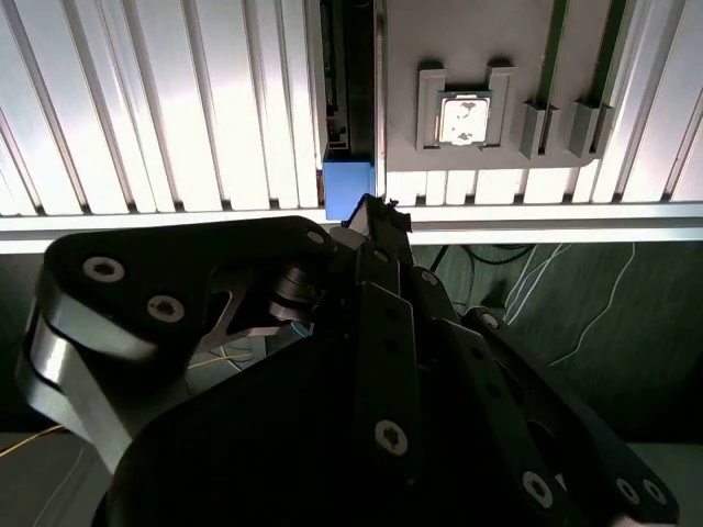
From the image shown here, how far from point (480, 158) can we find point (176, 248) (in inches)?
11.12

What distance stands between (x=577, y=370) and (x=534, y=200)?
148.7 centimetres

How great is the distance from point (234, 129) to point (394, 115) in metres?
0.12

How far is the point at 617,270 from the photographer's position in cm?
136.3

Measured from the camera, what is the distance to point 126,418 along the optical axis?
0.219 feet

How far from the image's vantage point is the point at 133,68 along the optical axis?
0.30 metres

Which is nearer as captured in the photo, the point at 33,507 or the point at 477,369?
the point at 477,369

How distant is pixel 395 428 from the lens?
68mm

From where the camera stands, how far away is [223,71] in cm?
30.3

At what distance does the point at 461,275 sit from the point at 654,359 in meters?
0.84

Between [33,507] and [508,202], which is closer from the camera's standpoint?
[508,202]

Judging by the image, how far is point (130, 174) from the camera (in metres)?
0.34

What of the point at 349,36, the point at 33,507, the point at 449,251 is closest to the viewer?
the point at 349,36

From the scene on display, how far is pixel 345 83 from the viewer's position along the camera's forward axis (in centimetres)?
16.1

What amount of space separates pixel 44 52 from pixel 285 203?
0.20m

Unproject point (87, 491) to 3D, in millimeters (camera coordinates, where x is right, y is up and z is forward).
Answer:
(-998, -874, 1632)

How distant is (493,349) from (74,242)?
9.8 cm

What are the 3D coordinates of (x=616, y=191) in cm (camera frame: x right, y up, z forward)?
(21.7, 5.7, 35.0)

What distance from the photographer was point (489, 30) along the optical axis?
0.28 meters

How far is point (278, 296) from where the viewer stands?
0.11m

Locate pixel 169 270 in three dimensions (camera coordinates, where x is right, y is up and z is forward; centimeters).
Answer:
(-3.3, -0.2, 8.0)

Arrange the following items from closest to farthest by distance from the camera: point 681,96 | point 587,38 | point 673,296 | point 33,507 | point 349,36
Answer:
point 349,36 → point 587,38 → point 681,96 → point 673,296 → point 33,507

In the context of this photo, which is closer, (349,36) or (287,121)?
(349,36)
